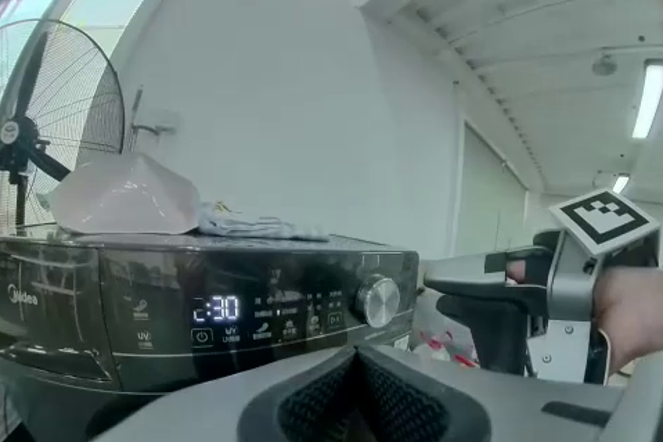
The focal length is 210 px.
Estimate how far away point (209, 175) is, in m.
0.723
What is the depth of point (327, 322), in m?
0.225
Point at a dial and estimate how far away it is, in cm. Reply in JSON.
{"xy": [378, 299], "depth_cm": 25.2}
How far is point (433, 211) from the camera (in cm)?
156.0
